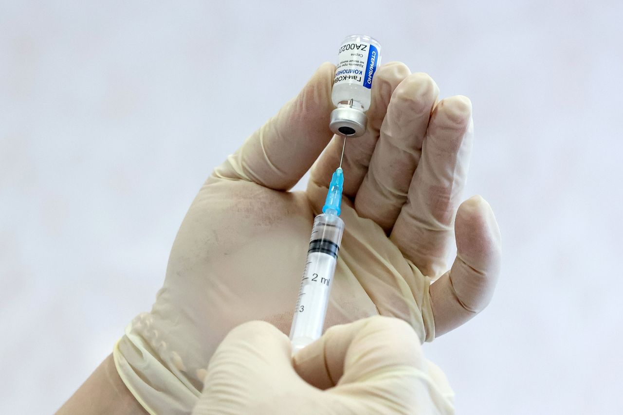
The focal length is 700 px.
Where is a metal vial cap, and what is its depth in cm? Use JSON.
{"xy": [347, 121], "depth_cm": 26.8}
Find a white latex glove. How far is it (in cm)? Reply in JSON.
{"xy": [275, 233], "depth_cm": 29.5}
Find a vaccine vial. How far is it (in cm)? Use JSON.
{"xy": [354, 83], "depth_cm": 27.2}
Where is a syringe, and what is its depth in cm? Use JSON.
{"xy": [320, 267], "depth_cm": 25.0}
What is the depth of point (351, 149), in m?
0.299
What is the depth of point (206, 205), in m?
0.300
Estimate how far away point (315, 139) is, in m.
0.290
